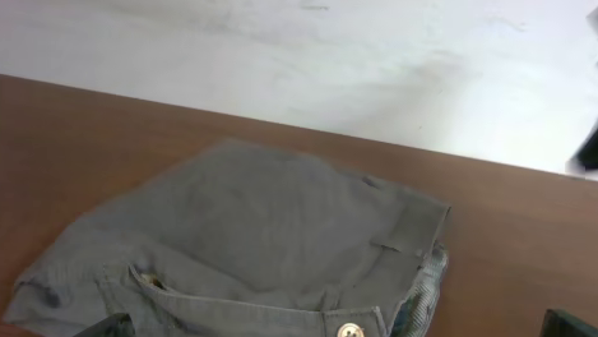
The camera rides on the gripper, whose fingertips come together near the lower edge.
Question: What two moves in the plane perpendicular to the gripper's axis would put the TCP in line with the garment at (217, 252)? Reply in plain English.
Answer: To line the gripper up with the garment at (217, 252) in its own frame, it should move 9.7 cm left and 11.7 cm down.

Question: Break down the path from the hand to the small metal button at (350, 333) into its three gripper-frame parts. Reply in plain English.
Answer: 0.5 cm right, 10.7 cm down and 10.4 cm forward to reach the small metal button at (350, 333).

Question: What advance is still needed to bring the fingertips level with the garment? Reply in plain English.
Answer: Close to 19.9 cm.

